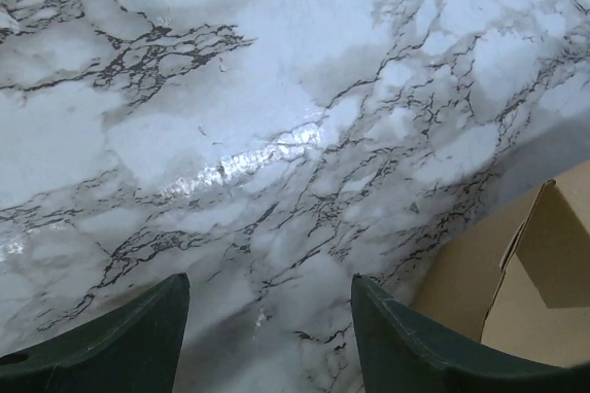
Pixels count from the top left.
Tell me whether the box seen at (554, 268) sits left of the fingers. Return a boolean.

false

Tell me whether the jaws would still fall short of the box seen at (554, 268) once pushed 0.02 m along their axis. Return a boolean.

false

